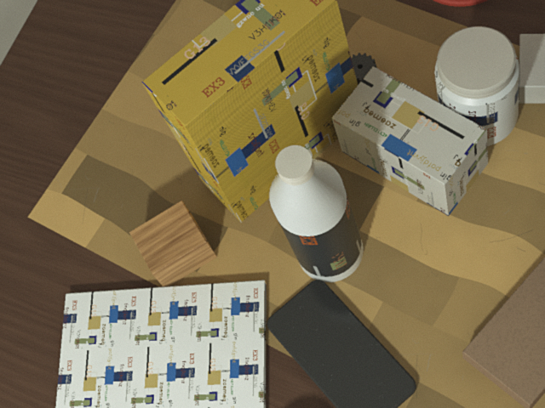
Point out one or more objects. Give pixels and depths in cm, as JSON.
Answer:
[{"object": "box", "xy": [255, 93], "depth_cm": 89.7}, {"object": "bottle", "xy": [315, 215], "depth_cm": 86.8}]

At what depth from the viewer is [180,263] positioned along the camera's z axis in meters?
1.005

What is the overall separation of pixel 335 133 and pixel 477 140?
160 millimetres

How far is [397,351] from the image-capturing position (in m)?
0.957

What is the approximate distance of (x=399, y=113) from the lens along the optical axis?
3.196ft

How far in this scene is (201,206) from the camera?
1059 millimetres

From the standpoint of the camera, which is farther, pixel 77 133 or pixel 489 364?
pixel 77 133

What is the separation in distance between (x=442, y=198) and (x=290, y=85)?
180 mm

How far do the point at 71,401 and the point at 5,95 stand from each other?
374 millimetres

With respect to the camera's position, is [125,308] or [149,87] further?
[125,308]

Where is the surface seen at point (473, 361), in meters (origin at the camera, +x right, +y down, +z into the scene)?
(0.178, 0.140, 0.919)

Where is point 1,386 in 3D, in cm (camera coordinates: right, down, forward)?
(-26.7, 18.0, 102.3)

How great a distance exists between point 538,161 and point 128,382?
0.448 m

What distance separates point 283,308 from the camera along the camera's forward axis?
988 mm

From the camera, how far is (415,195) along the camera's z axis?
1013mm

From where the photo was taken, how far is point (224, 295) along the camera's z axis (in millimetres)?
1004

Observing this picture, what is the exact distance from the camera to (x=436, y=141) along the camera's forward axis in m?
0.955

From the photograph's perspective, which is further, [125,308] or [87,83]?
[87,83]
